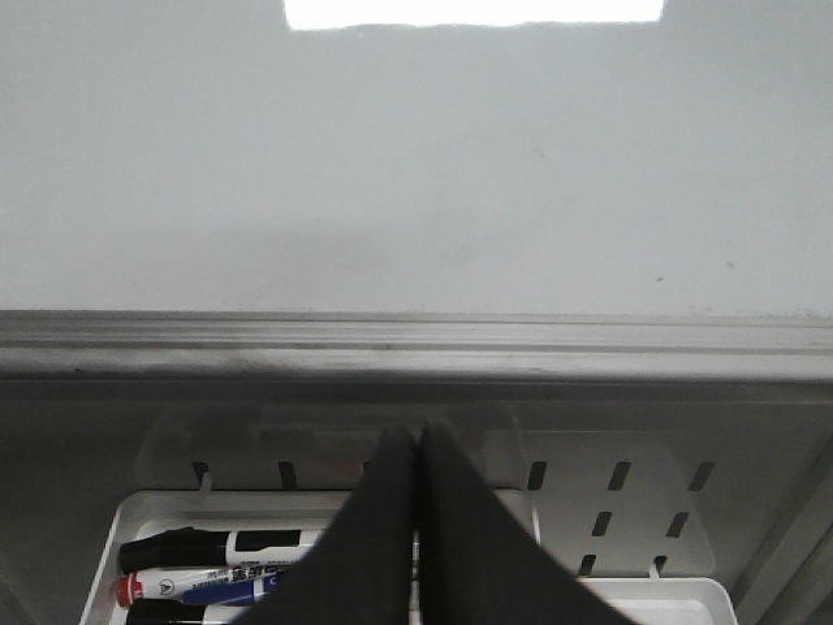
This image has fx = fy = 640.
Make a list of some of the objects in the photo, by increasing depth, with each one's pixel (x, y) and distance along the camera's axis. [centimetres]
1. white tray: [142, 514]; 31.5 cm
2. white tray: [644, 600]; 37.0 cm

